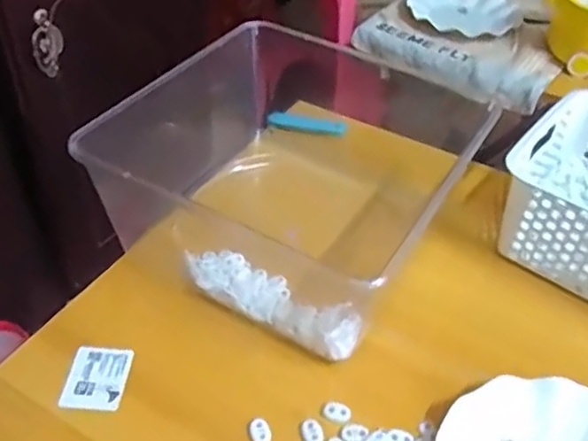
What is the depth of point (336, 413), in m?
0.513
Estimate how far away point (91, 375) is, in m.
0.532
